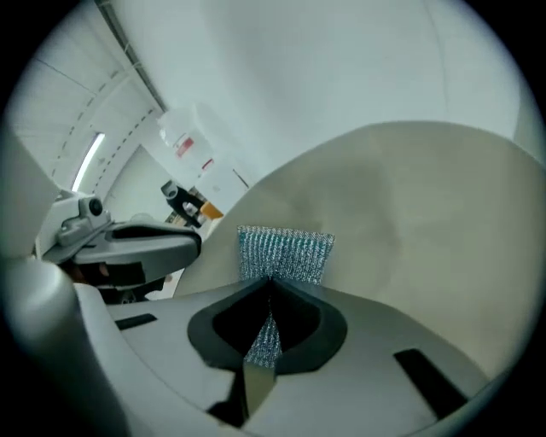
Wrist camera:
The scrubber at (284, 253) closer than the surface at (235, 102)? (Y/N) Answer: Y
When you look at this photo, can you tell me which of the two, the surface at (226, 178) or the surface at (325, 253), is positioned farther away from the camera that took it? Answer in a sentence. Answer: In terms of distance to the camera, between the surface at (226, 178) and the surface at (325, 253) the larger belongs to the surface at (226, 178).
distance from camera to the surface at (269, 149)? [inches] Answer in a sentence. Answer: In this image, the depth of the surface at (269, 149) is roughly 19.9 in.
